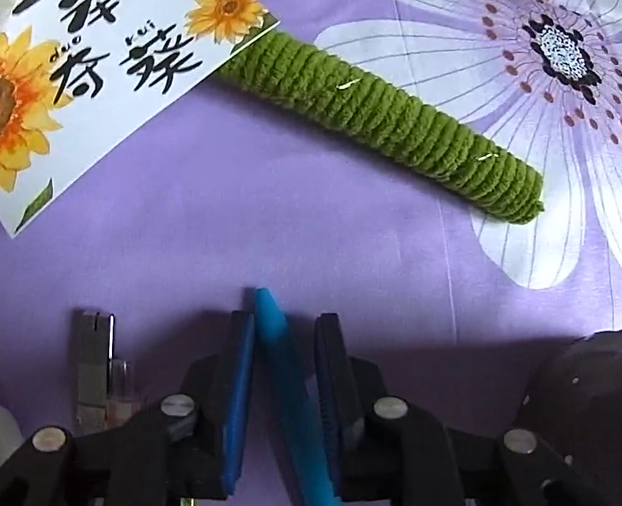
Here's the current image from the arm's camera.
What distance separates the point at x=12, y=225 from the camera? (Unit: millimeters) Around 104 millimeters.
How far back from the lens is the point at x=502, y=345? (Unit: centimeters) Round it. Somewhere near 14 centimeters.
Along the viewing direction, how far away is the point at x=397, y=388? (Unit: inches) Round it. Maybe 5 inches.
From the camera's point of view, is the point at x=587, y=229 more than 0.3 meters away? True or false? False
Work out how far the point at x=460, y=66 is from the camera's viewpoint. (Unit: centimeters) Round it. It's roughly 16 centimeters from the lens.
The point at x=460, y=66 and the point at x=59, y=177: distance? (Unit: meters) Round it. 0.16 meters
